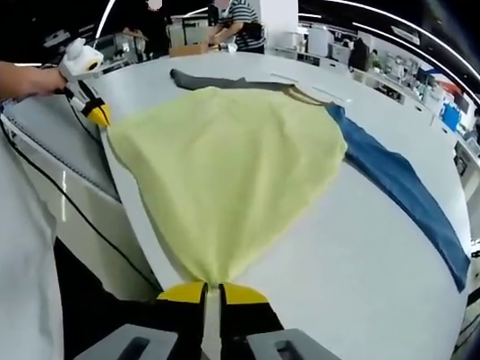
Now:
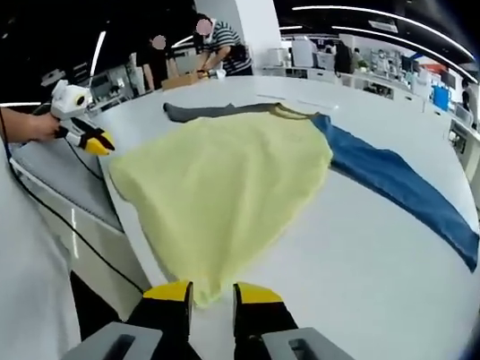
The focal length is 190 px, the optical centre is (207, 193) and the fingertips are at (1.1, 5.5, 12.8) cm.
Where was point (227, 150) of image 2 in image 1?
[239, 125]
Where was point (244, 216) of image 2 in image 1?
[258, 198]
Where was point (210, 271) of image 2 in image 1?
[219, 256]
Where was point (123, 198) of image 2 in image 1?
[121, 164]
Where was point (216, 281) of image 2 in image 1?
[227, 268]
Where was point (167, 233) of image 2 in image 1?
[171, 208]
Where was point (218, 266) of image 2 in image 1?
[228, 251]
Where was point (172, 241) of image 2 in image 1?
[177, 217]
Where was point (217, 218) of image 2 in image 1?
[228, 197]
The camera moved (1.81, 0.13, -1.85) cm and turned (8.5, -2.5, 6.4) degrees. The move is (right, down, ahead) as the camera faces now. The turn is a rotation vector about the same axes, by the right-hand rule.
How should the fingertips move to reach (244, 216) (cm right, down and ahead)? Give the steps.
In image 1: (258, 198)
Lens distortion: small
With the camera's turn undone = (258, 198) rotated by (-8.5, 2.5, -6.4) degrees = (270, 220)
Shift in x = 270 − 244 = 26 px
Pixels from centre = 270 − 207 = 63 px
Depth = (focal length × move right − pixels from centre × move ahead) ÷ shift = (190 × 1.81 − 63 × (-1.85)) ÷ 26 = (343.9 − (-116.55)) ÷ 26 = 460.45 ÷ 26 = 17.7 cm
Right of the camera = (x − centre x) × depth ÷ focal length = (244 − 207) × 17.7 ÷ 190 = 3.4 cm
Down from the camera = (y − centre y) × depth ÷ focal length = (216 − 193) × 17.7 ÷ 190 = 2.1 cm
Offset = (right, down, depth) − fingertips = (3.4, 2.1, 17.7) − (1.1, 5.5, 12.8) = (2.3, -3.4, 4.9) cm
Between the fingers? no
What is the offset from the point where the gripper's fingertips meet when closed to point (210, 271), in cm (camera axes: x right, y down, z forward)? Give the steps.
In image 1: (219, 256)
Lens distortion: small
With the camera's turn undone = (219, 256) rotated by (-8.5, 2.5, -6.4) degrees = (237, 287)
Shift in x = 237 − 210 = 27 px
Pixels from centre = 237 − 207 = 30 px
Depth = (focal length × move right − pixels from centre × move ahead) ÷ shift = (190 × 1.81 − 30 × (-1.85)) ÷ 27 = (343.9 − (-55.5)) ÷ 27 = 399.4 ÷ 27 = 14.8 cm
Right of the camera ≈ 0.2 cm
Down from the camera ≈ 6.4 cm
Offset = (right, down, depth) − fingertips = (0.2, 6.4, 14.8) − (1.1, 5.5, 12.8) = (-0.9, 0.9, 2.0) cm
Between the fingers? no
